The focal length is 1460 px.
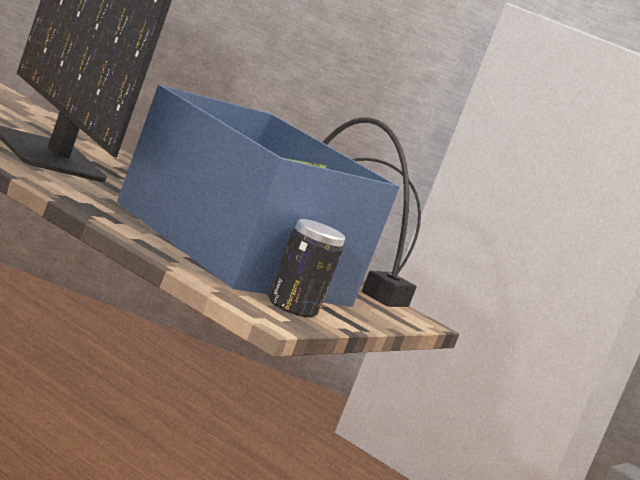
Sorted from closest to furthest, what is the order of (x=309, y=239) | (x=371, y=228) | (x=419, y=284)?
(x=309, y=239), (x=371, y=228), (x=419, y=284)

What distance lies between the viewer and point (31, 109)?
3072 millimetres

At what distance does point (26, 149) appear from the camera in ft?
8.668

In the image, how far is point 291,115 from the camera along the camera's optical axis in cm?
473.5

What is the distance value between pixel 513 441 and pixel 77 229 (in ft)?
6.931

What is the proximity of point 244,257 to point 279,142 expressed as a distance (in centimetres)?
43.2

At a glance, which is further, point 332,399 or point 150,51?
point 332,399

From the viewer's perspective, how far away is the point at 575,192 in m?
4.064

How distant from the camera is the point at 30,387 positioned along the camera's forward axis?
12.906ft

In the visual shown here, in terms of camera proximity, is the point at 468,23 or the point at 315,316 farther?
the point at 468,23

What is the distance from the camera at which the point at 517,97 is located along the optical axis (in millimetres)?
4177

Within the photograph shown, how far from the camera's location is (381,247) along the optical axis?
4.791m

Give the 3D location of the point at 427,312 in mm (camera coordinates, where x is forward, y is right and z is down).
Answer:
(4317, 318, 215)

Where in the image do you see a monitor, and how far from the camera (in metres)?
(86, 76), 2.621 metres

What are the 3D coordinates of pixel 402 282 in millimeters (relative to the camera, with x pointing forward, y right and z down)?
(2574, 146, 75)

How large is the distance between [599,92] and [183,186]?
1.931 meters

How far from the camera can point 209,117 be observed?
7.836 feet

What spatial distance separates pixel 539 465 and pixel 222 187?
6.726 feet
